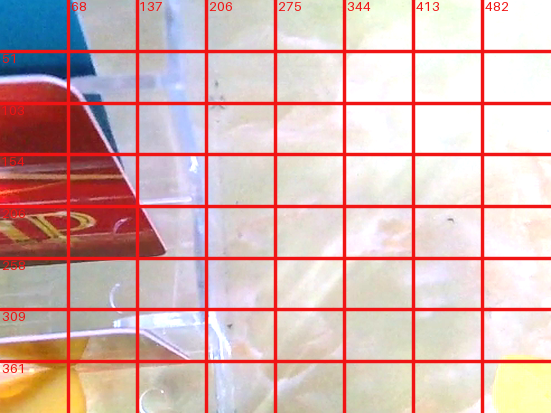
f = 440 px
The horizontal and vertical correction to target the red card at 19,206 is 49 mm left and 40 mm up.
